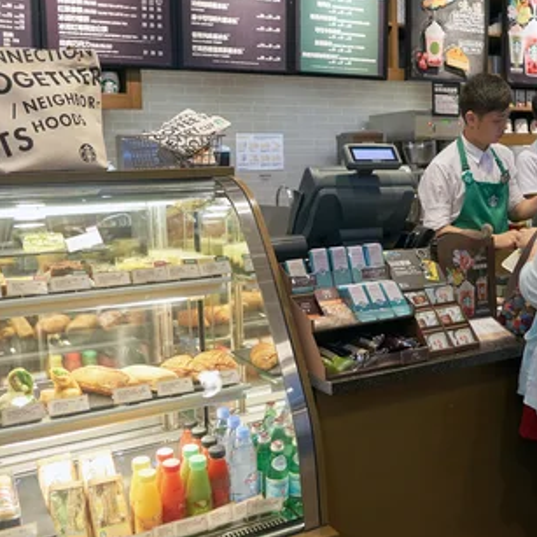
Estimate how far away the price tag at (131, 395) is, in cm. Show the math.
Opposite edges: (111, 398), (151, 391)
Actual size ~ 10.4 cm
Apparent size = sqrt((151 - 111)**2 + (398 - 391)**2) = 41 px
Focal length ~ 790 px
Depth = focal length * actual size / apparent size = 790 * 10.4 / 41 = 200.4 cm
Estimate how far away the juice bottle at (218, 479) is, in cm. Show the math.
Opposite edges: (214, 444), (223, 506)
Actual size ~ 16.3 cm
Apparent size = sqrt((223 - 214)**2 + (506 - 444)**2) = 63 px
Depth = focal length * actual size / apparent size = 790 * 16.3 / 63 = 204.4 cm
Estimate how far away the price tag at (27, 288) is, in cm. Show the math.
Opposite edges: (5, 288), (48, 286)
Actual size ~ 10.5 cm
Apparent size = sqrt((48 - 5)**2 + (288 - 286)**2) = 43 px
Depth = focal length * actual size / apparent size = 790 * 10.5 / 43 = 192.9 cm
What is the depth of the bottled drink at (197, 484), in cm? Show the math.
Opposite edges: (194, 454), (200, 514)
Actual size ~ 15.6 cm
Apparent size = sqrt((200 - 194)**2 + (514 - 454)**2) = 60 px
Depth = focal length * actual size / apparent size = 790 * 15.6 / 60 = 205.4 cm
